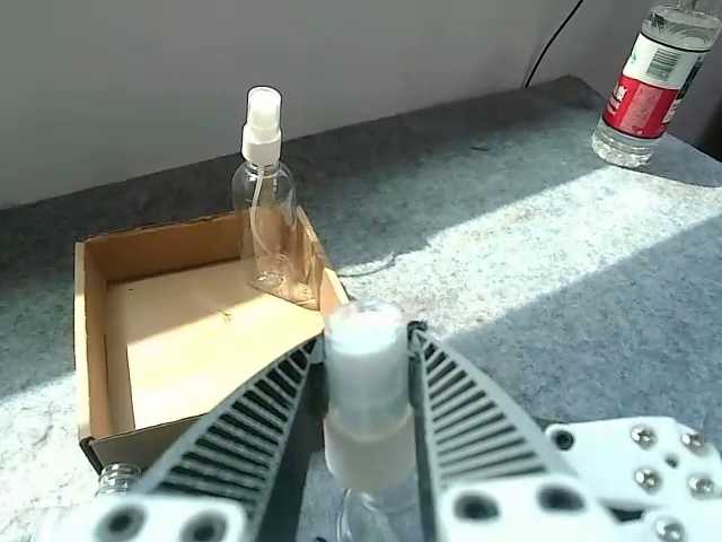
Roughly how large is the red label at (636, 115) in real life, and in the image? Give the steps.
True size: about 5.0 cm
Edges: (631, 134), (646, 83)
Size in the image = sqrt((646 - 631)^2 + (134 - 83)^2) = 53 px
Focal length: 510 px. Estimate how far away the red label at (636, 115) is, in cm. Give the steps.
Distance = focal length * true size / size in the image = 510 * 5.0 / 53 = 48.1 cm
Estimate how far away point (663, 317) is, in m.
0.39
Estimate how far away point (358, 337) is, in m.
0.12
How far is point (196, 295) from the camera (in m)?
0.37
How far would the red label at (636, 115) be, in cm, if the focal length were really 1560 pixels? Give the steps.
Distance = focal length * true size / size in the image = 1560 * 5.0 / 53 = 147.2 cm
